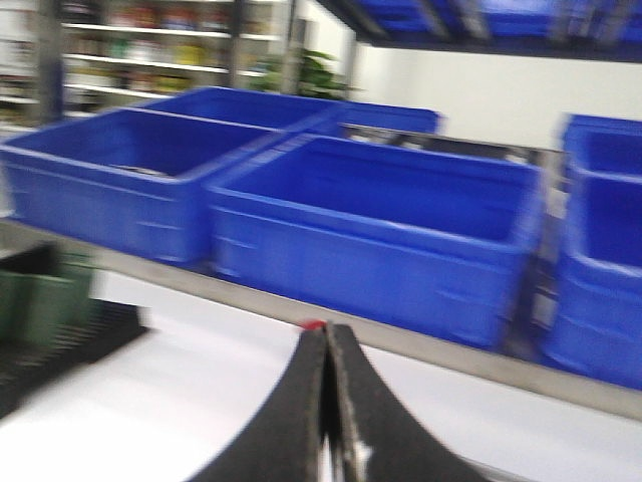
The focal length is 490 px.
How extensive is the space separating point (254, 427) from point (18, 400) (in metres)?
0.529

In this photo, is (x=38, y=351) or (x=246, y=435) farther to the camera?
(x=38, y=351)

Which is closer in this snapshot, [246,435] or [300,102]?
[246,435]

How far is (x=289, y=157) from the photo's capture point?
886 millimetres

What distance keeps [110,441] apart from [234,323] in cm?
24.3

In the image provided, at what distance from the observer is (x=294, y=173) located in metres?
0.919

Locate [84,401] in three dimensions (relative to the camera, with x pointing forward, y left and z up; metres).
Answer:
(0.518, 0.242, -0.178)

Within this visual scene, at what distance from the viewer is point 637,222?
76.3 centimetres

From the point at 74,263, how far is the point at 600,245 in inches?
30.34

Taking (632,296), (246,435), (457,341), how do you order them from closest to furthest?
(246,435) → (632,296) → (457,341)

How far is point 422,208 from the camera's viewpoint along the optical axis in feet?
2.924

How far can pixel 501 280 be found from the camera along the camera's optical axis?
1.861 feet

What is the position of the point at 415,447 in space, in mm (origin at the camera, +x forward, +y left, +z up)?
(68, -13, -30)

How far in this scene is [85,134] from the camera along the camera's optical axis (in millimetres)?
1049

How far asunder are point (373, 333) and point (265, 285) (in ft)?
0.568

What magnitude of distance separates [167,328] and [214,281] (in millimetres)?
105

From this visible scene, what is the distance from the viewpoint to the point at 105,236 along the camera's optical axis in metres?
0.821

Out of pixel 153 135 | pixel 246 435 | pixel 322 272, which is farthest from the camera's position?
pixel 153 135

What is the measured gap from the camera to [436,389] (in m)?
0.581

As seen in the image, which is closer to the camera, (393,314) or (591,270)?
(591,270)

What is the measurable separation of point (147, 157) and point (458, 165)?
2.287 ft

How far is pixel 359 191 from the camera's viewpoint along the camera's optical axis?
93.2cm

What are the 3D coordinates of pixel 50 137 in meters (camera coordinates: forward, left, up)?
(0.978, 0.525, 0.181)
